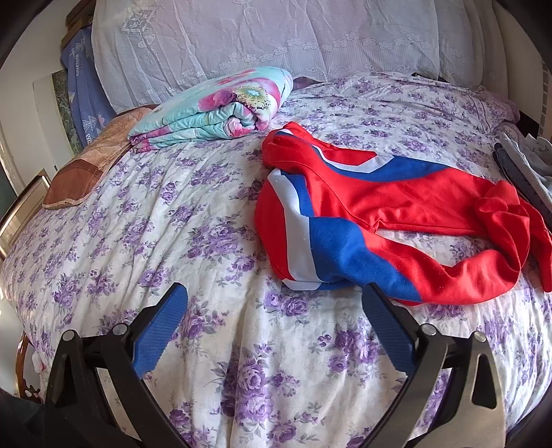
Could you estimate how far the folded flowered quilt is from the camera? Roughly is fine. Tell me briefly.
About 43 centimetres.

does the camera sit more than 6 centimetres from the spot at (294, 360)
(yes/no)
Yes

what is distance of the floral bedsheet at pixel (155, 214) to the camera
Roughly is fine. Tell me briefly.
Looks like 28 centimetres.

